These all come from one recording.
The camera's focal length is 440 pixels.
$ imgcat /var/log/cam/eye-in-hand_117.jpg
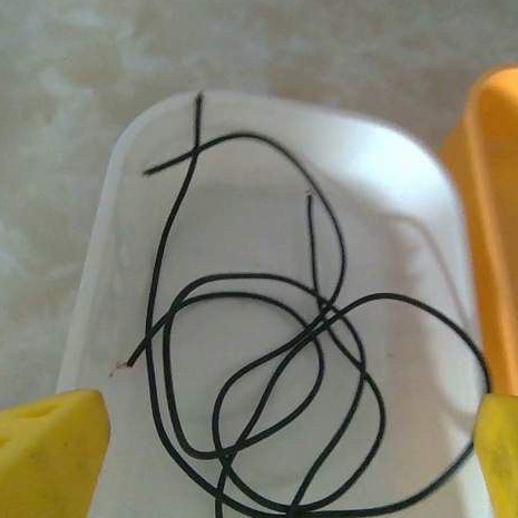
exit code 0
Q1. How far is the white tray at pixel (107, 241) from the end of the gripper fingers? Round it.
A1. 5 inches

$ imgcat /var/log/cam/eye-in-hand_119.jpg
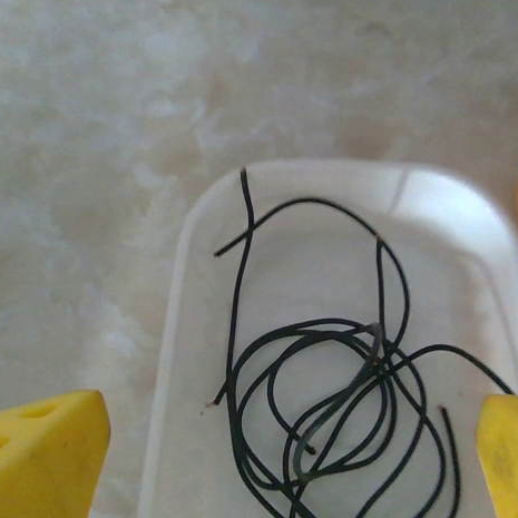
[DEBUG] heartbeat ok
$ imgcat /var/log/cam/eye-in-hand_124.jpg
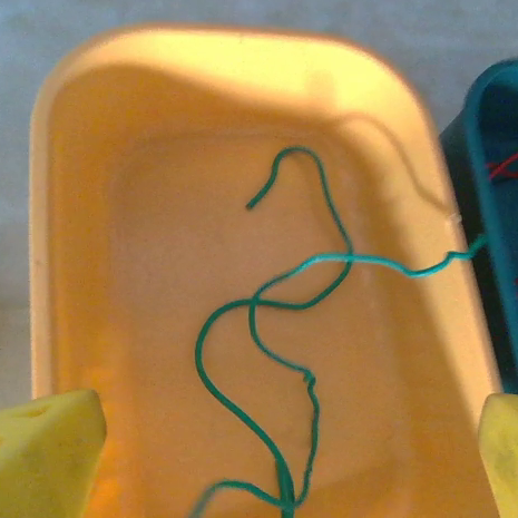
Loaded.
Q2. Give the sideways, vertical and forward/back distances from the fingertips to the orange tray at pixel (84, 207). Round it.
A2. left by 3 inches / up by 0 inches / forward by 4 inches

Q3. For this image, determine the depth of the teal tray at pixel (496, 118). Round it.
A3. 10 inches

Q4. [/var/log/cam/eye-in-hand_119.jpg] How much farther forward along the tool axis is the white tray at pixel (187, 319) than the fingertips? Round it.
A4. 6 inches

